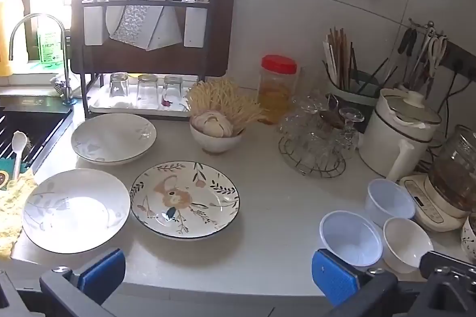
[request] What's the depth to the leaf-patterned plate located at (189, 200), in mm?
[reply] Approximately 530 mm.
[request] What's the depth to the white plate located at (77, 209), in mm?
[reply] Approximately 476 mm.
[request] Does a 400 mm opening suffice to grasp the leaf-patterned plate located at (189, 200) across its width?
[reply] Yes.
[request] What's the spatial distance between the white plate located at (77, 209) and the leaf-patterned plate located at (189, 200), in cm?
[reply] Approximately 19.7 cm.
